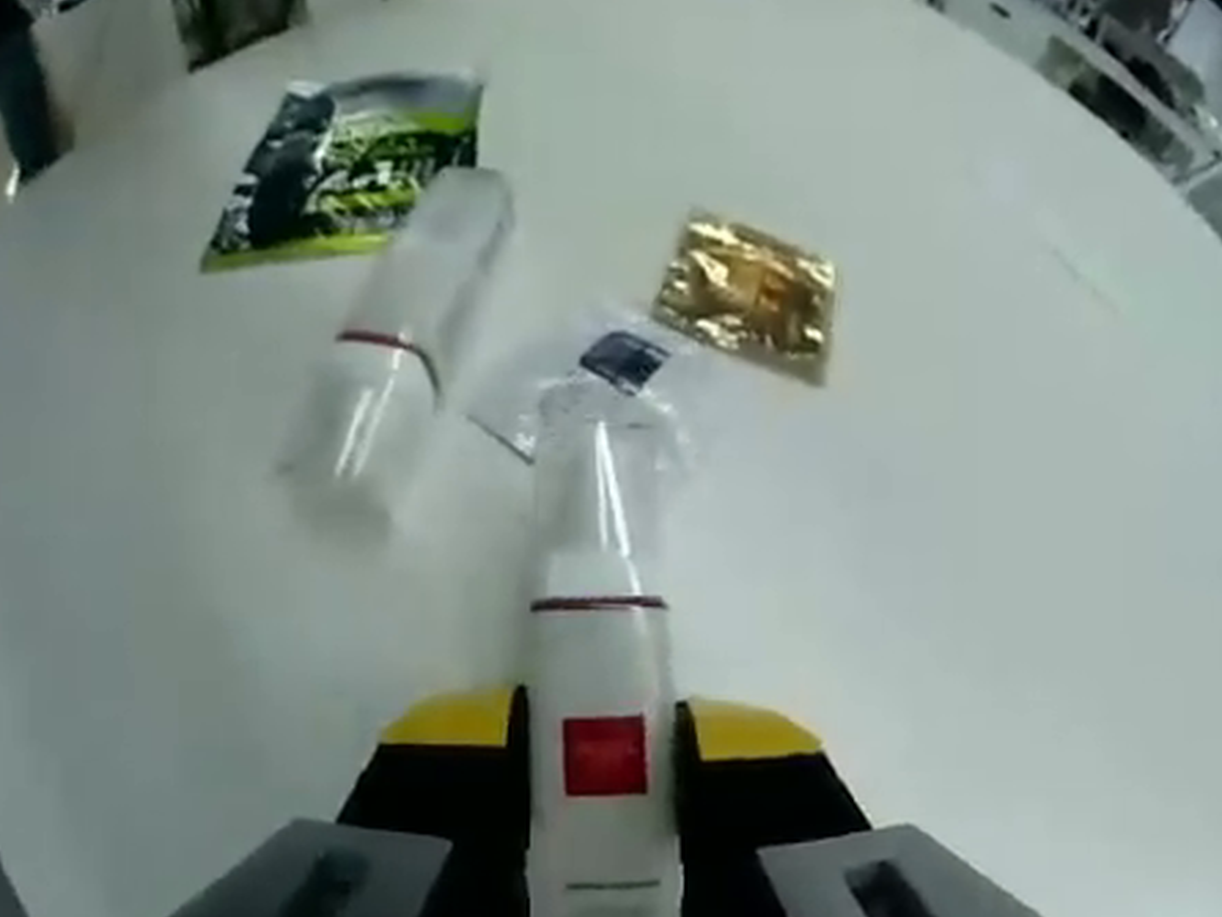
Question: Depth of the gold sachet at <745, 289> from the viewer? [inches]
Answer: 8.1 inches or so.

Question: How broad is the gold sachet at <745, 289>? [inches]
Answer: 2.6 inches, roughly.

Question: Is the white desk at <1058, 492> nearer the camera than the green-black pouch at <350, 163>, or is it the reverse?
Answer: Closer: the white desk

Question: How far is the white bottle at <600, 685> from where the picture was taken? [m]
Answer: About 0.102 meters.

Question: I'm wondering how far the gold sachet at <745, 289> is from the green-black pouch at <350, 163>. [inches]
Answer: Somewhere around 7.2 inches.

